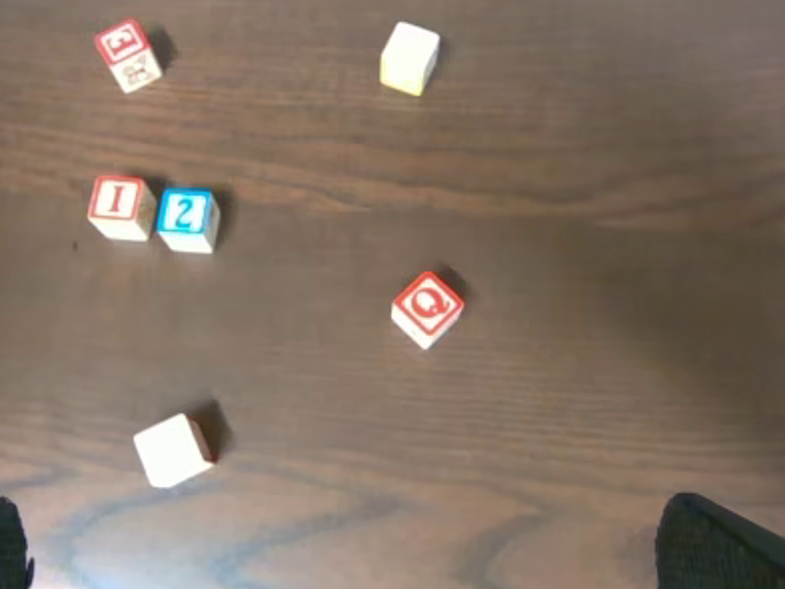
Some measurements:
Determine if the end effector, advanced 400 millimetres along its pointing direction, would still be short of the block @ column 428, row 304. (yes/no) No
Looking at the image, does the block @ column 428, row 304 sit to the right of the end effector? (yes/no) Yes
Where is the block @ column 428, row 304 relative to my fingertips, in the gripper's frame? Right: 54 millimetres, then down: 82 millimetres, then forward: 269 millimetres
